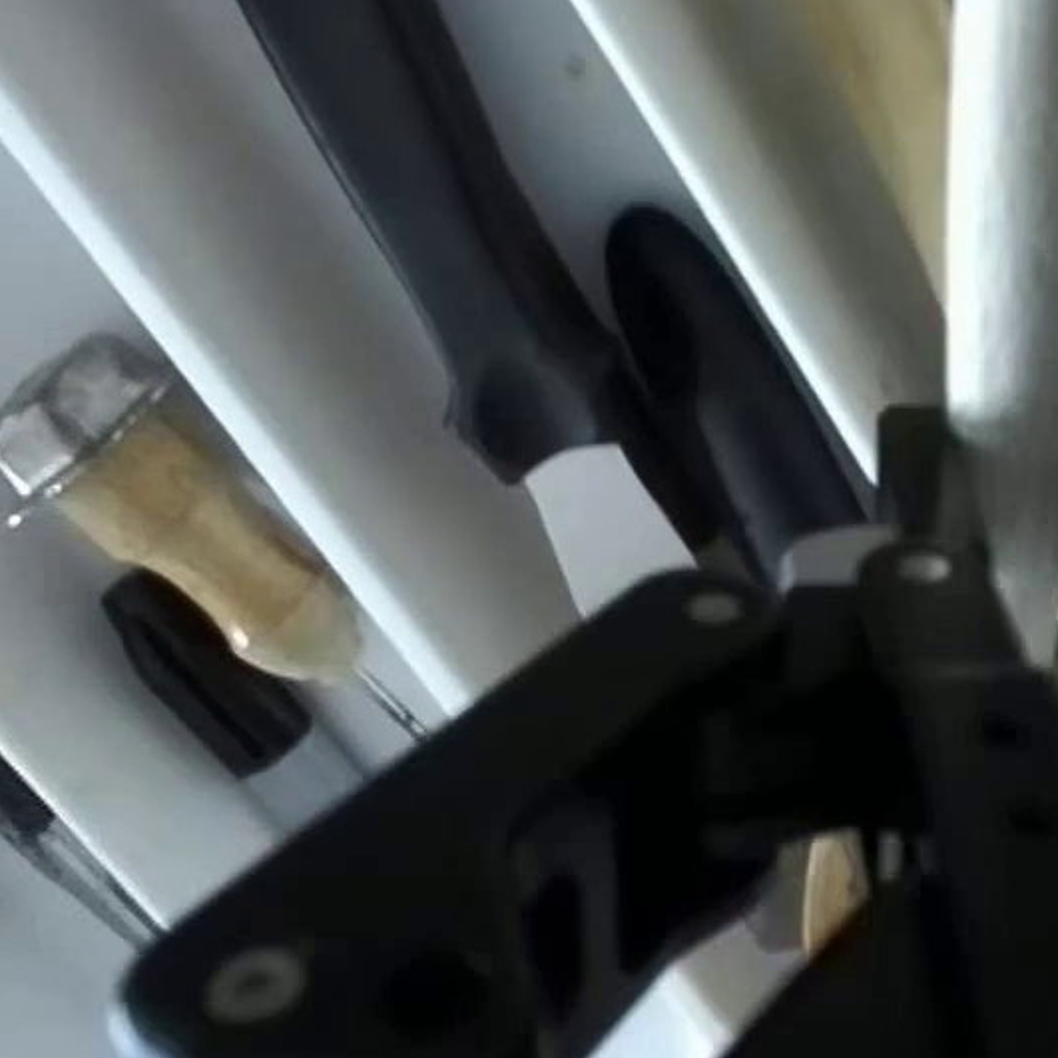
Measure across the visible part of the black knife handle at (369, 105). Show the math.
Real span ≈ 2.8 cm
Opposite edges: (315, 134), (460, 59)
Span in pixels = √((460 − 315)² + (134 − 59)²) = 163 px
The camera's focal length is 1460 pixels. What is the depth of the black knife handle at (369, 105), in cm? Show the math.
Distance from the camera = focal length × real span / span in pixels = 1460 × 2.8 / 163 = 25.1 cm
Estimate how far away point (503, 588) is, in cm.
29.0
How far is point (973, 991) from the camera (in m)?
0.07
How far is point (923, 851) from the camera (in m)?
0.09
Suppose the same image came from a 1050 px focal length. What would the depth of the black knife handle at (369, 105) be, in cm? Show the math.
Distance from the camera = focal length × real span / span in pixels = 1050 × 2.8 / 163 = 18.0 cm
